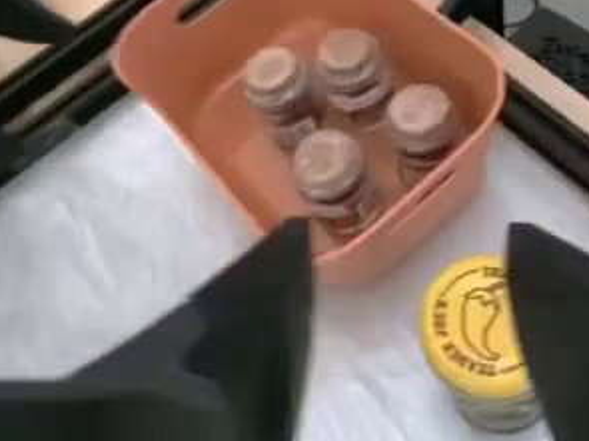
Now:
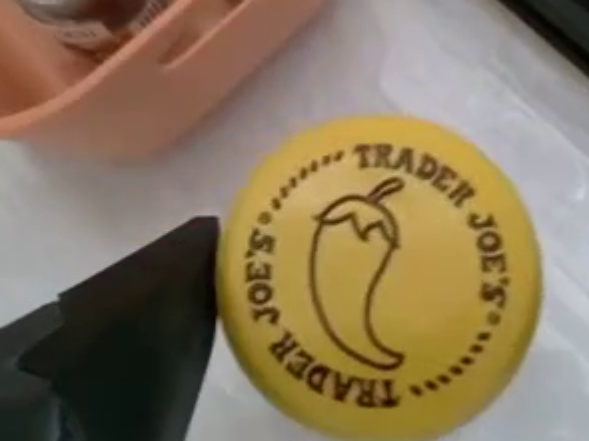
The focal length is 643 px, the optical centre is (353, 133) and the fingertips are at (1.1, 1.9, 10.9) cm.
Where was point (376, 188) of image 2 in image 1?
[492, 285]
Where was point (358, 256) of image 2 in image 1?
[482, 314]
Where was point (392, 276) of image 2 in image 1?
[496, 322]
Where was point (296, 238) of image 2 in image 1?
[457, 306]
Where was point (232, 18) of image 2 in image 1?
[423, 206]
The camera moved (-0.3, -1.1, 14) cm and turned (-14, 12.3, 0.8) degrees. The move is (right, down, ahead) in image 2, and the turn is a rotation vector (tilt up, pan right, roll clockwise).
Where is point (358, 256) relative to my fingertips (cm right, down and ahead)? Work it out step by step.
Match in image 1: (482, 314)
Lens distortion: small
Corrected for the turn = (482, 314) rotated by (14, -12.3, -0.8) degrees = (341, 149)
Disparity in y = 149 - 256 = -107 px
Pixels from centre = 149 - 133 = 16 px
Depth = (focal length * move down - pixels from centre * move ahead) / disparity = (643 * (-1.1) - 16 * 14) / (-107) = (-707.3 - 224) / (-107) = -931.3 / (-107) = 8.7 cm
Right of the camera = (x - centre x) * depth / focal length = (358 - 353) * 8.7 / 643 = 0.1 cm
Down from the camera = (y - centre y) * depth / focal length = (256 - 133) * 8.7 / 643 = 1.7 cm
Offset = (right, down, depth) - fingertips = (0.1, 1.7, 8.7) - (1.1, 1.9, 10.9) = (-1.0, -0.2, -2.2) cm
Between the fingers? yes
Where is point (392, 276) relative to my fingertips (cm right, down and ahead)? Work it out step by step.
Match in image 1: (496, 322)
Lens distortion: small
Corrected for the turn = (496, 322) rotated by (14, -12.3, -0.8) degrees = (354, 156)
Disparity in y = 156 - 276 = -120 px
Pixels from centre = 156 - 133 = 23 px
Depth = (focal length * move down - pixels from centre * move ahead) / disparity = (643 * (-1.1) - 23 * 14) / (-120) = (-707.3 - 322) / (-120) = -1029.3 / (-120) = 8.6 cm
Right of the camera = (x - centre x) * depth / focal length = (392 - 353) * 8.6 / 643 = 0.5 cm
Down from the camera = (y - centre y) * depth / focal length = (276 - 133) * 8.6 / 643 = 1.9 cm
Offset = (right, down, depth) - fingertips = (0.5, 1.9, 8.6) - (1.1, 1.9, 10.9) = (-0.6, 0.0, -2.3) cm
Between the fingers? yes
